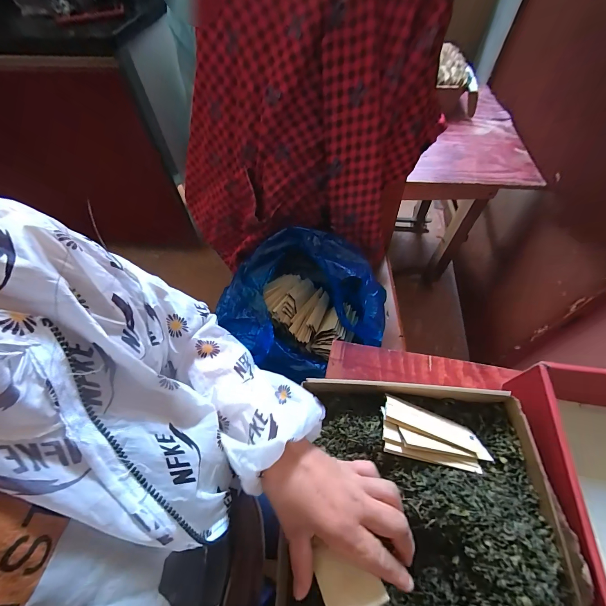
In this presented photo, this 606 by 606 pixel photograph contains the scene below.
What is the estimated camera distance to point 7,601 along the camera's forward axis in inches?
5.54

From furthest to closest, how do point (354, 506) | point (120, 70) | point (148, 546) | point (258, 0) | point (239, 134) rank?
1. point (120, 70)
2. point (239, 134)
3. point (258, 0)
4. point (354, 506)
5. point (148, 546)

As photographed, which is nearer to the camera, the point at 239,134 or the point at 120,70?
the point at 239,134

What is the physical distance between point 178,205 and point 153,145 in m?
0.24

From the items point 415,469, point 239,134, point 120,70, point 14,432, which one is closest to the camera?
point 14,432

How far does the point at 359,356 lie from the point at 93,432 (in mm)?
378

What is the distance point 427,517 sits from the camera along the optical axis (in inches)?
11.93

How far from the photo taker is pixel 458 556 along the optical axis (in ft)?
0.95

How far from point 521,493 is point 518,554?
83 millimetres

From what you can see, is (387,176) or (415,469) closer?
(415,469)

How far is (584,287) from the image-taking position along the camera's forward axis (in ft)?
2.05

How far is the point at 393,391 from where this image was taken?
1.299ft

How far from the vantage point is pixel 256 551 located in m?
0.36

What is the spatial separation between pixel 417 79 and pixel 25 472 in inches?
27.19

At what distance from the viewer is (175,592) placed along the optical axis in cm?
20.8

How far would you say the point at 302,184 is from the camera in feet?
2.14

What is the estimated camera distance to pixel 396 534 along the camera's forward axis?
0.26 meters

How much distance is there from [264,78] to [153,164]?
0.77 m

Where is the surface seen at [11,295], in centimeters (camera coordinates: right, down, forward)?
(-16.2, -0.4, 16.4)

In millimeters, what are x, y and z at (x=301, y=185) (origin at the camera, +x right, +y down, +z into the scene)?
(-4, -258, 648)

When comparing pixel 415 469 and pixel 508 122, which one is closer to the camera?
pixel 415 469

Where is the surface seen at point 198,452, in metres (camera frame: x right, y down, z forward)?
(-0.085, 0.121, 0.239)

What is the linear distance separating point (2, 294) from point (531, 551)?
46.6 centimetres
